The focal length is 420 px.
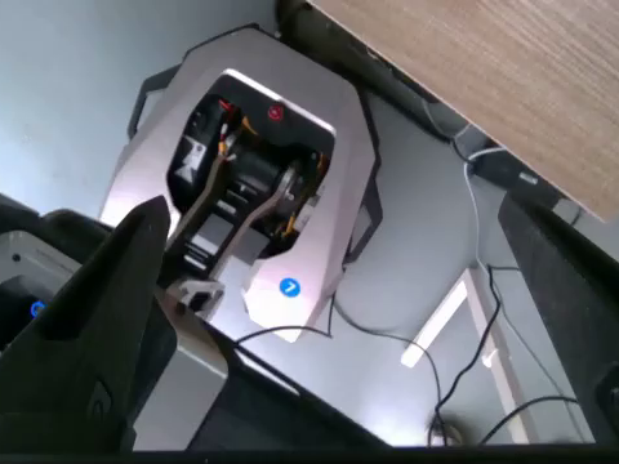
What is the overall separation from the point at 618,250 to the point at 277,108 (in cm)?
88.7

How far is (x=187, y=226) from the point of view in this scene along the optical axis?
2.820 feet

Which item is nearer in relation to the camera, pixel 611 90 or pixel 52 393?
pixel 52 393

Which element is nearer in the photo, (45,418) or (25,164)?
(45,418)

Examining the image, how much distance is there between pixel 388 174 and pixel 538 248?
0.98 metres

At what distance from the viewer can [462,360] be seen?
1.26 meters

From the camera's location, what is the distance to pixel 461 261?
111.2 cm

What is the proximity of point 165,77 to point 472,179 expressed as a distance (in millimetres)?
742

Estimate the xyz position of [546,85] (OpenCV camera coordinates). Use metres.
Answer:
(0.162, -0.101, 0.291)

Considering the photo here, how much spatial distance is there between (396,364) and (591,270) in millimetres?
1282

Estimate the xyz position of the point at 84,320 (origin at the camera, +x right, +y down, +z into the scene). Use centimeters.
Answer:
(-4.3, 1.7, 7.9)

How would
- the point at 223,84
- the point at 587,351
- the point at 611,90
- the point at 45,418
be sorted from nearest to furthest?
the point at 45,418, the point at 587,351, the point at 611,90, the point at 223,84

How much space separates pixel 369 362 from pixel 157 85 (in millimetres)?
977

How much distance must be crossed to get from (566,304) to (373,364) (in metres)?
1.28

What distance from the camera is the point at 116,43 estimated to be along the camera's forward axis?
1.09 meters

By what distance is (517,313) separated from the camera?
1.10m

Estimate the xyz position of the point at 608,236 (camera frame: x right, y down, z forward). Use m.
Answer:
(0.720, 0.010, 1.025)

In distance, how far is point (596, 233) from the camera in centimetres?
102.9

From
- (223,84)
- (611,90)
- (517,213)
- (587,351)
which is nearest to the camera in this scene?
(587,351)

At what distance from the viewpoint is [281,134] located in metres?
0.88

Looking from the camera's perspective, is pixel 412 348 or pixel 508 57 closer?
pixel 508 57

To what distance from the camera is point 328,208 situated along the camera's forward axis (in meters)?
0.89

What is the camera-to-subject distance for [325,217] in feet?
2.95
